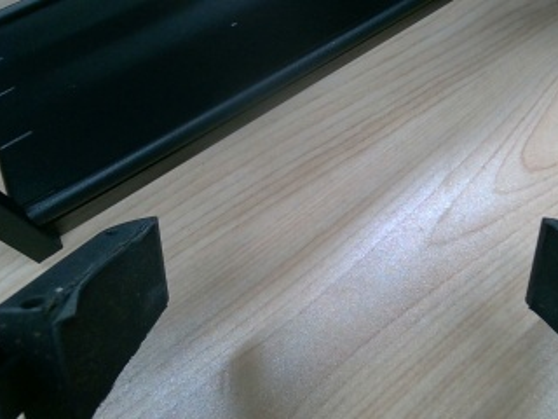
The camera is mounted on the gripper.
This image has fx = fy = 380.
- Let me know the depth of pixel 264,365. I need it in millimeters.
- 138 mm
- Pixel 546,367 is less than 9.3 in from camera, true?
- yes
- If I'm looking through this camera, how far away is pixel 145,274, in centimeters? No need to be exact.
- 8 cm
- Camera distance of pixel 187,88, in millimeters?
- 227 mm
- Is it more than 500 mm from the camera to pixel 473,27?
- no
